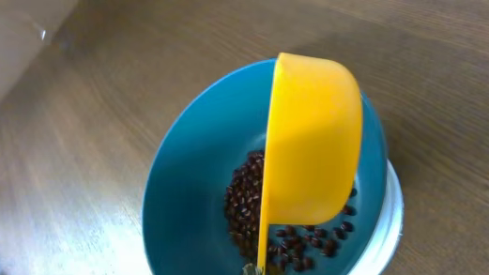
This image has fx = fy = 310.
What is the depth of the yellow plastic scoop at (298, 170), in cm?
9.1
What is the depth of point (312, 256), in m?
0.212
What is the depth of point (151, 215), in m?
0.218
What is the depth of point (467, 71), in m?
0.249
